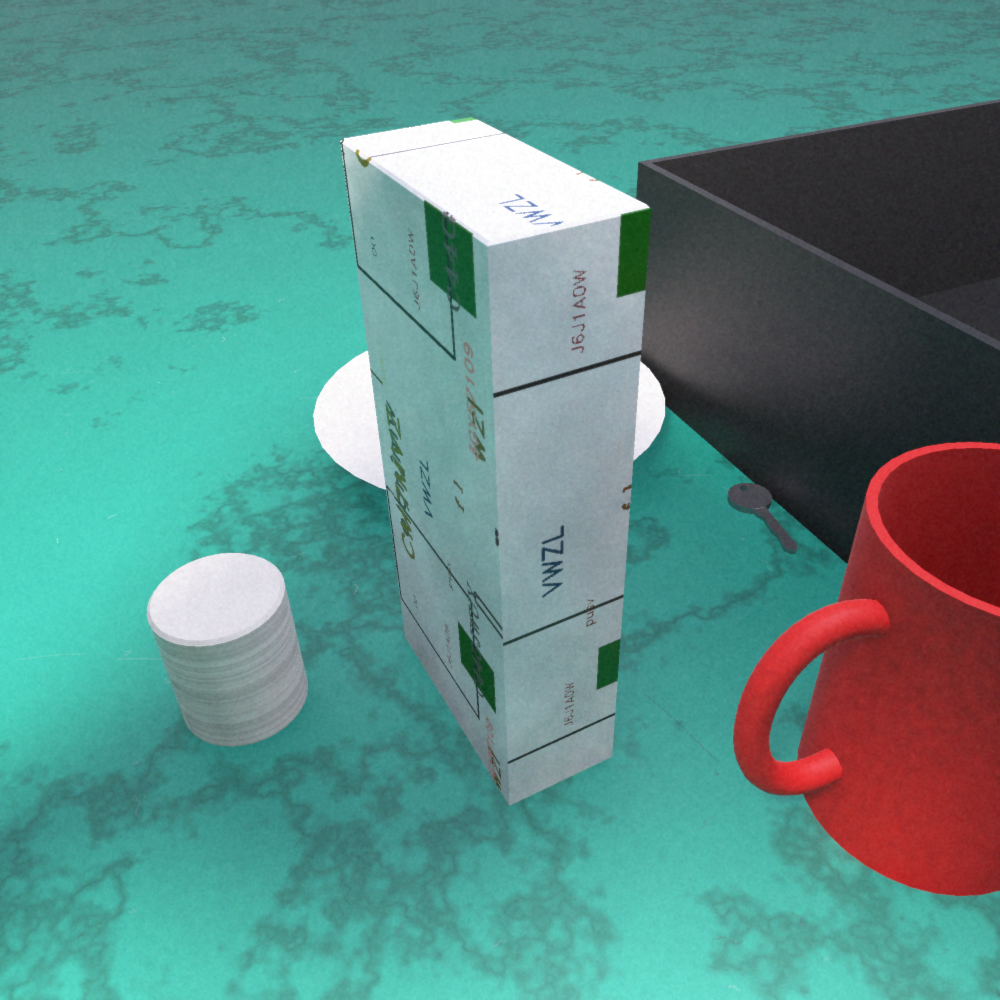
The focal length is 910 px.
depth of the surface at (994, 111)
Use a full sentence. The camera is separated from the surface at (994, 111) by 20.9 in.
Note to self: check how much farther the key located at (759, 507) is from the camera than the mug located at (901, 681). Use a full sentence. The difference in camera distance, the key located at (759, 507) minus the mug located at (901, 681), is 7.1 in.
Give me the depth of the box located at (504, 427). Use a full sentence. The box located at (504, 427) is at a depth of 8.3 in.
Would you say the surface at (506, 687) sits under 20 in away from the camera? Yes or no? yes
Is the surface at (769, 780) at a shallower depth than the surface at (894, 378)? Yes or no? yes
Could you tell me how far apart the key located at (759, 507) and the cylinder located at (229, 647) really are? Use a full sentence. The distance of the key located at (759, 507) from the cylinder located at (229, 647) is about 9.7 in.
